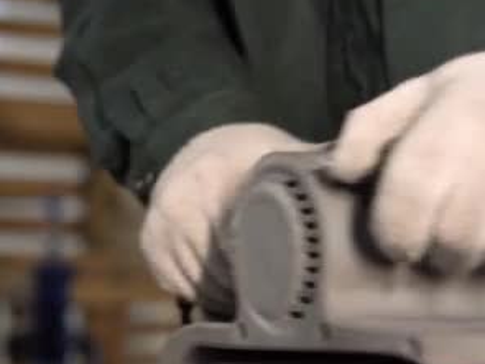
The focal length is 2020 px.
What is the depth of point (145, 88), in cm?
151.5
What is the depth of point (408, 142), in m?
1.210
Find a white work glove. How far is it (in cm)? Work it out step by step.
Pixel: (203, 210)
Opposite edges: (171, 292), (239, 124)
Size in pixels = √((239 - 171)² + (292 - 124)²) = 181 px
Physical size ≈ 12.5 cm
Depth = focal length · physical size / size in pixels = 2020 · 12.5 / 181 = 139.5 cm
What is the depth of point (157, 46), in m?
1.529
